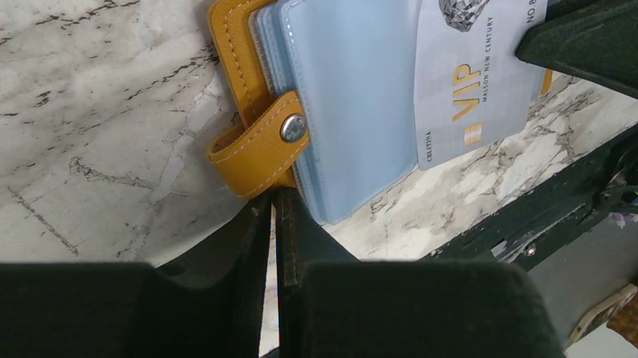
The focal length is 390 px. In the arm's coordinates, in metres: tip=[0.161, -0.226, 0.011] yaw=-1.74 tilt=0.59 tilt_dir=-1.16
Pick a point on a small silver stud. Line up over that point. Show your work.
Small silver stud: at (294, 125)
Going straight down, the gripper lands at: (271, 190)
Gap right in the picture ≈ 0.001 m
Gap up in the picture ≈ 0.037 m
Picture right, in the arm's axes = (cos(yaw), sin(yaw)) = (cos(-1.74), sin(-1.74)) = (-0.168, -0.986)
Picture up, in the arm's axes = (-sin(yaw), cos(yaw)) = (0.986, -0.168)
Move = gap right × picture right + gap up × picture up = 0.001 × (-0.168, -0.986) + 0.037 × (0.986, -0.168) = (0.036, -0.007) m
Goal = tip + move = (0.161, -0.226) + (0.036, -0.007) = (0.197, -0.233) m
Length of the move = √(0.036² + (-0.007)²) = 0.037 m
Lined up already (within 0.02 m)? 0.037 ≥ 0.02, so no
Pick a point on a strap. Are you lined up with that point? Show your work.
Strap: at (252, 156)
Going straight down, the gripper lands at: (271, 190)
Gap right in the picture ≈ -0.013 m
Gap up in the picture ≈ 0.030 m
Picture right, in the arm's axes = (cos(yaw), sin(yaw)) = (cos(-1.74), sin(-1.74)) = (-0.168, -0.986)
Picture up, in the arm's axes = (-sin(yaw), cos(yaw)) = (0.986, -0.168)
Move = gap right × picture right + gap up × picture up = -0.013 × (-0.168, -0.986) + 0.030 × (0.986, -0.168) = (0.032, 0.008) m
Goal = tip + move = (0.161, -0.226) + (0.032, 0.008) = (0.193, -0.218) m
Length of the move = √(0.032² + 0.008²) = 0.033 m
Lined up (within 0.02 m)? 0.033 ≥ 0.02, so no
